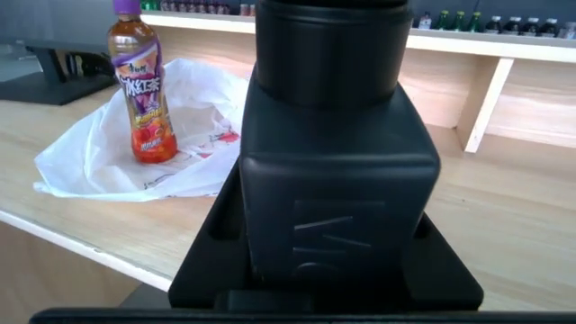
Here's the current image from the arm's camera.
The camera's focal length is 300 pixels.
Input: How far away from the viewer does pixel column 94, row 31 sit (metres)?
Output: 0.639
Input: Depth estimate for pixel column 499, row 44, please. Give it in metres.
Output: 0.424
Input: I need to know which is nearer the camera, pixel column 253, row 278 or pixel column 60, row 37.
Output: pixel column 253, row 278
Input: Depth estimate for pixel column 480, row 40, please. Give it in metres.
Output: 0.435
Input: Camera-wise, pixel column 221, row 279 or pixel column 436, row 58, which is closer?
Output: pixel column 221, row 279
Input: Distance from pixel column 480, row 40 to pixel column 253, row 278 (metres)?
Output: 0.513
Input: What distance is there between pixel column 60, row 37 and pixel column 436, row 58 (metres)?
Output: 0.802
